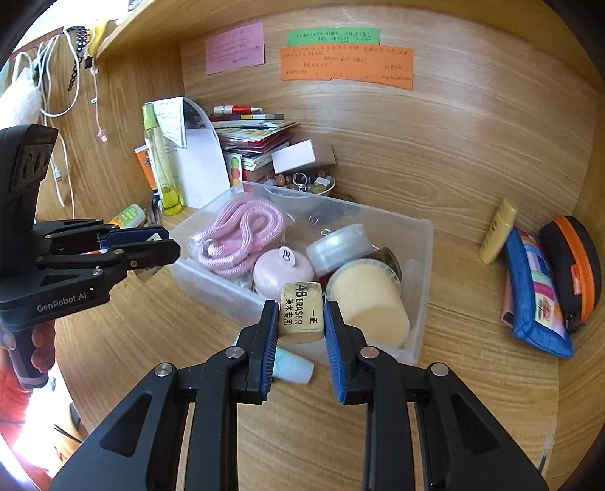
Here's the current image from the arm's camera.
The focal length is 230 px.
Is it the wooden desk located at (x=472, y=358) or the small yellow bottle located at (x=498, y=230) that's closer to the camera?
Options: the wooden desk | the small yellow bottle
the wooden desk
Measure the straight-line distance from the small yellow bottle located at (x=498, y=230) to the surface at (x=144, y=152).
Options: 62.1 cm | 119.3 cm
62.1 cm
How much farther away does the light blue tube located at (x=293, y=364) sit than the yellowed eraser located at (x=301, y=317)?
Options: 1.5 cm | 3.0 cm | 5.8 cm | 0.8 cm
5.8 cm
the depth at the round pink case located at (x=281, y=270)?
Options: 13.0 cm | 21.8 cm
21.8 cm
If you stretched a string from the yellowed eraser located at (x=301, y=317) straight to the frosted round container located at (x=338, y=247), how long would it be?
Options: 10.2 cm | 5.2 cm
10.2 cm
